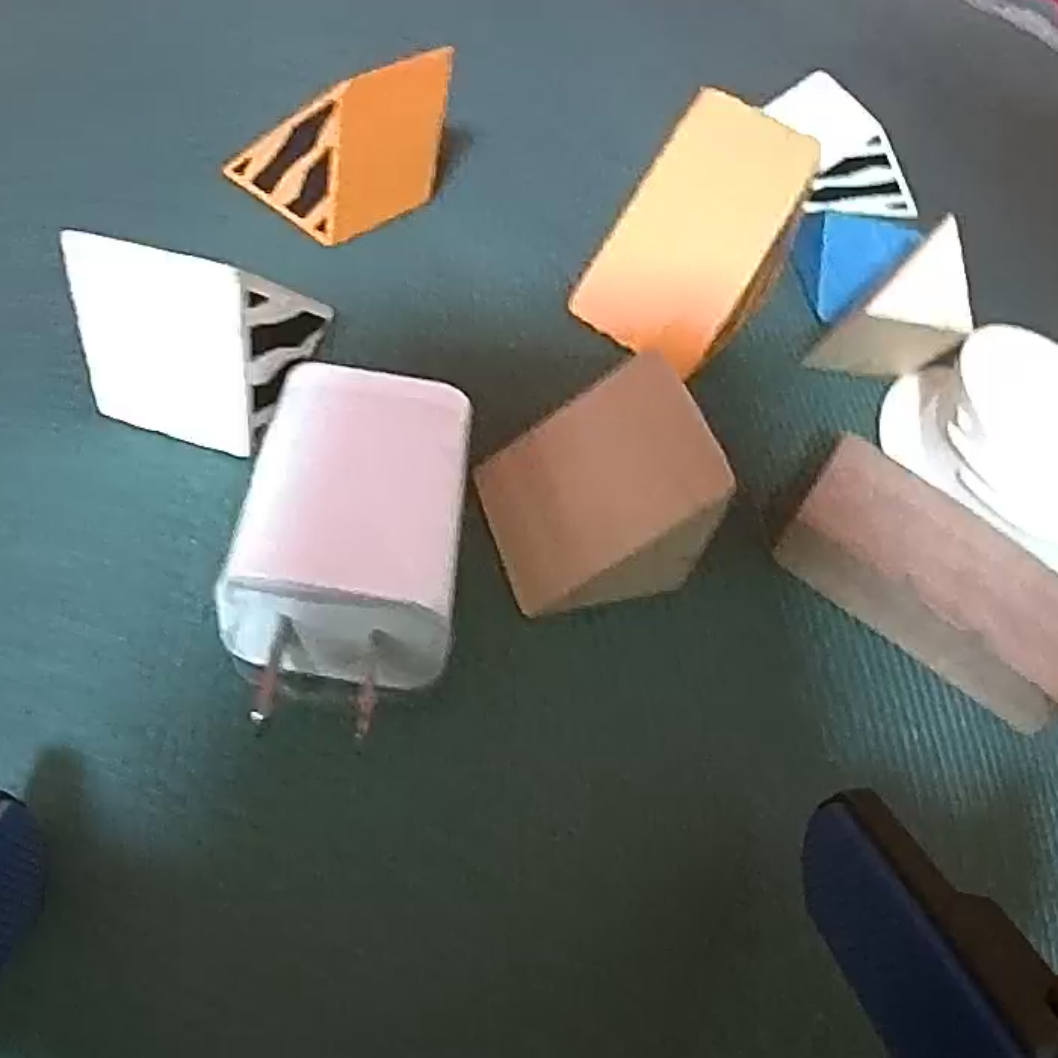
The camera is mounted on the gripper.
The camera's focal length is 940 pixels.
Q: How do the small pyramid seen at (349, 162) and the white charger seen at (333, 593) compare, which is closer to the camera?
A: white charger
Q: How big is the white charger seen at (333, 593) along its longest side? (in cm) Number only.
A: 4.6
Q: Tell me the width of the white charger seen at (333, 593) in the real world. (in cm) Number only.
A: 2.8
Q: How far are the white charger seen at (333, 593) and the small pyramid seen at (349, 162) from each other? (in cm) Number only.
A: 10.2
